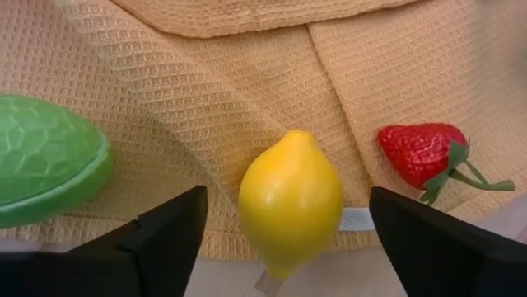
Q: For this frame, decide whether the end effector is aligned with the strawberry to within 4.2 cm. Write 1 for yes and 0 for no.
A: 0
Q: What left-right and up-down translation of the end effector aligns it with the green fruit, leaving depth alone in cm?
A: Left by 8.2 cm; up by 2.1 cm.
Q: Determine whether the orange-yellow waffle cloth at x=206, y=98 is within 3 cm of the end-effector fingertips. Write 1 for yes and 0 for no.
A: 0
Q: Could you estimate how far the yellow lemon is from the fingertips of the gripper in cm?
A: 1.0 cm.
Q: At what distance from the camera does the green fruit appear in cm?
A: 8.6 cm.
